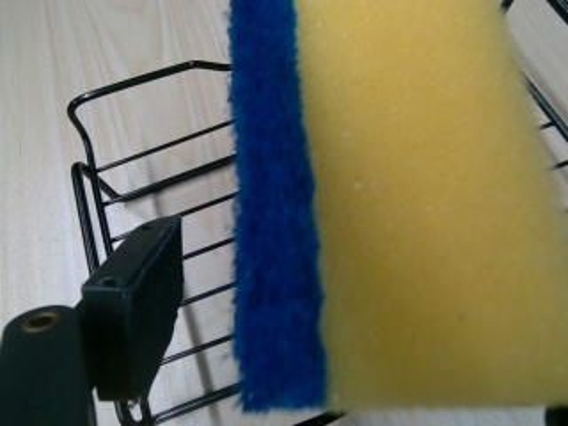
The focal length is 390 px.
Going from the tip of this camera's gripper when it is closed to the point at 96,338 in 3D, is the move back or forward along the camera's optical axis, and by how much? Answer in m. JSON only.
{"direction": "back", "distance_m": 0.045}

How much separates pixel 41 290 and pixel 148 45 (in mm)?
158

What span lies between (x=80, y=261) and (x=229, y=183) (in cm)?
8.5

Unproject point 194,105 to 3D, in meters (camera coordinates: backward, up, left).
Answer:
(-0.219, 0.062, 0.052)

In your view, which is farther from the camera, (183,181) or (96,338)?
(183,181)

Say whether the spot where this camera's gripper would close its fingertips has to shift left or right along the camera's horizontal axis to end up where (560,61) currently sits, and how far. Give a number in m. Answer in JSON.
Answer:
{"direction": "right", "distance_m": 0.148}

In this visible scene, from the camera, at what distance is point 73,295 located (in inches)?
7.23

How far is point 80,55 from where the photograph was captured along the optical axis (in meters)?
0.238

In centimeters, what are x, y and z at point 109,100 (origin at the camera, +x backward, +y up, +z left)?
(-22.4, 6.7, 10.4)

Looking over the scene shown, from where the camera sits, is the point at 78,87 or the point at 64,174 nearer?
the point at 64,174

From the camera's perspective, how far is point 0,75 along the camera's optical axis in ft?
0.778

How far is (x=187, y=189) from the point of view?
20.0 cm

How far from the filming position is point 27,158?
21.3 centimetres

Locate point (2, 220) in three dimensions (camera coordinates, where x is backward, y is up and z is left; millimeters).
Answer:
(-200, -4, 153)

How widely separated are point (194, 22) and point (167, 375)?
0.207m

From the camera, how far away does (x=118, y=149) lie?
0.693 ft

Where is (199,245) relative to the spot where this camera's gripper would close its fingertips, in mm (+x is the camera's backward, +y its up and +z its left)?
(-76, -10, 44)

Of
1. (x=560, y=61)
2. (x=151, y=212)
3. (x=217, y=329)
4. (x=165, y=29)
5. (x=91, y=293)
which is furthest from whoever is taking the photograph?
(x=165, y=29)

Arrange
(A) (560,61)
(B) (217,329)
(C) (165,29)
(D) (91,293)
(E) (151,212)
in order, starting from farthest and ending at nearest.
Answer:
(C) (165,29)
(A) (560,61)
(E) (151,212)
(B) (217,329)
(D) (91,293)

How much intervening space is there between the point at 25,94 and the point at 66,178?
0.234 feet

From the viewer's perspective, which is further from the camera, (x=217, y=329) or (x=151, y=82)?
(x=151, y=82)

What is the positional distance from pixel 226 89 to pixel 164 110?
3.8 cm

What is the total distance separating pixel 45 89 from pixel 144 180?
0.098 metres

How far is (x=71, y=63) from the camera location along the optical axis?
9.32 inches

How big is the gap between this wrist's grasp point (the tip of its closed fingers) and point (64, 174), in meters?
0.160

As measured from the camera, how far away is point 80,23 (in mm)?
248

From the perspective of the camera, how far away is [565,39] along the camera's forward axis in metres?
0.222
